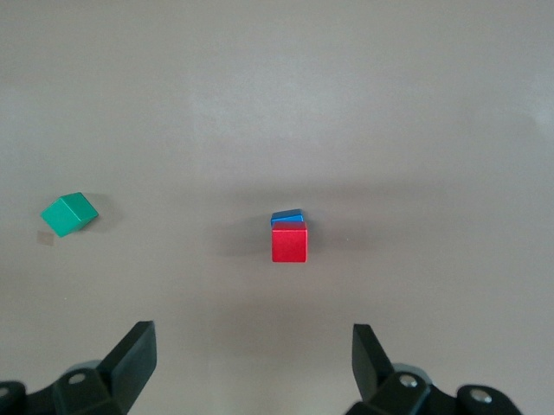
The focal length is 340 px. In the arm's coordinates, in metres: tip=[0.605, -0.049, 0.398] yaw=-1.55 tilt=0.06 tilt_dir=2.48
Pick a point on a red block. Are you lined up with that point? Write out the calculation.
Red block: pixel (289, 235)
Where the gripper would land: (280, 204)
Gap right in the image ~ 0.015 m
Gap up in the image ~ -0.027 m
Image right, in the arm's axes = (cos(yaw), sin(yaw)) = (cos(-1.55), sin(-1.55)) = (0.021, -1.000)
Image up, in the arm's axes = (-sin(yaw), cos(yaw)) = (1.000, 0.021)
Move = gap right * image right + gap up * image up = 0.015 * (0.021, -1.000) + (-0.027) * (1.000, 0.021) = (-0.027, -0.016) m
New position = tip + move = (0.605, -0.049) + (-0.027, -0.016) = (0.578, -0.065) m
Distance to move = sqrt((-0.027)**2 + (-0.016)**2) = 0.031 m
Lined up (within 0.02 m)? 0.031 >= 0.02, so no
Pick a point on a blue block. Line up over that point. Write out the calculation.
Blue block: pixel (295, 215)
Where the gripper would land: (280, 204)
Gap right in the image ~ 0.025 m
Gap up in the image ~ -0.011 m
Image right, in the arm's axes = (cos(yaw), sin(yaw)) = (cos(-1.55), sin(-1.55)) = (0.021, -1.000)
Image up, in the arm's axes = (-sin(yaw), cos(yaw)) = (1.000, 0.021)
Move = gap right * image right + gap up * image up = 0.025 * (0.021, -1.000) + (-0.011) * (1.000, 0.021) = (-0.010, -0.025) m
New position = tip + move = (0.605, -0.049) + (-0.010, -0.025) = (0.595, -0.074) m
Distance to move = sqrt((-0.010)**2 + (-0.025)**2) = 0.027 m
Lined up before moving (within 0.02 m)? 0.027 >= 0.02, so no
